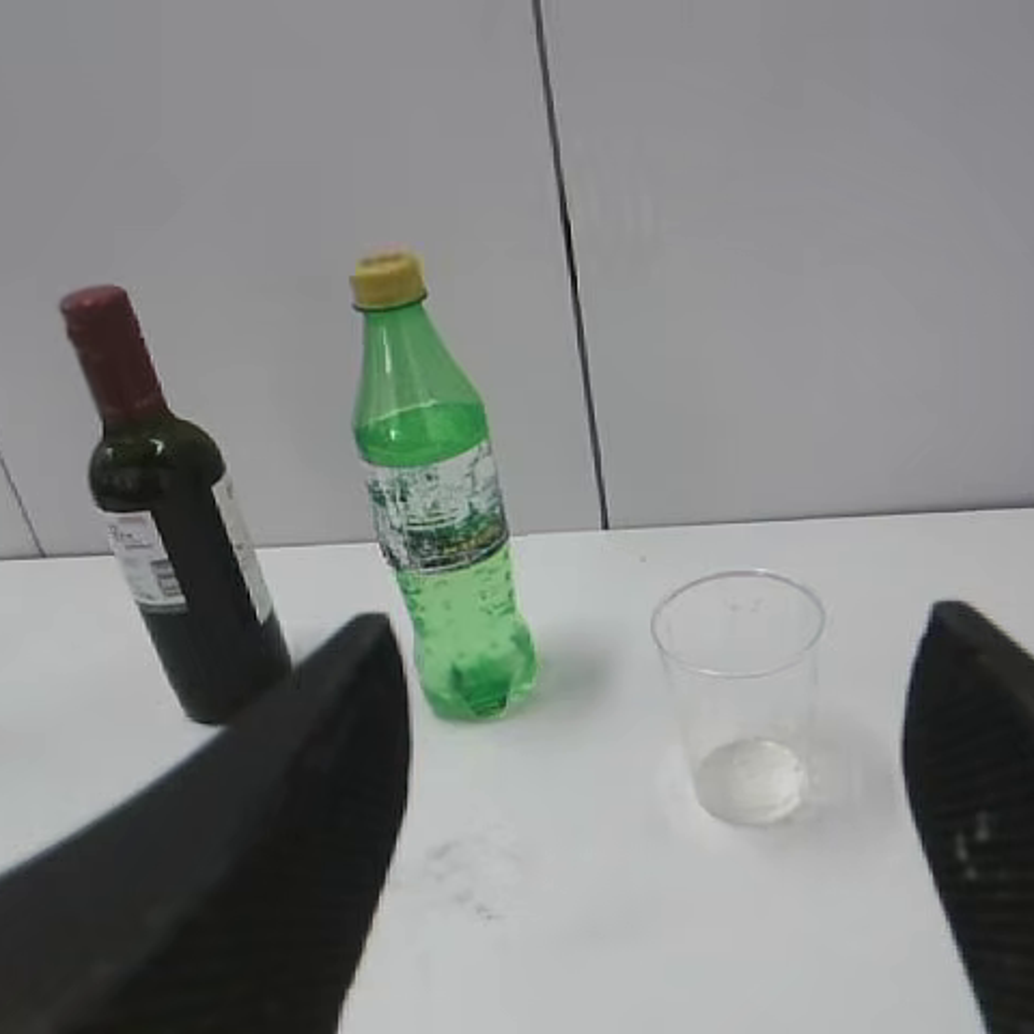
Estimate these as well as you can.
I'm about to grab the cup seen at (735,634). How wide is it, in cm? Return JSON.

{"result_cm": 6}

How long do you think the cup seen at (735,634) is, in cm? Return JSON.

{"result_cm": 11}

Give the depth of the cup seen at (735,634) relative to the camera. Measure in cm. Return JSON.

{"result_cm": 47}

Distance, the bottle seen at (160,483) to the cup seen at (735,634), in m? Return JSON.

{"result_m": 0.27}

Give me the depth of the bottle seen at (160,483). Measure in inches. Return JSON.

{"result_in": 19}

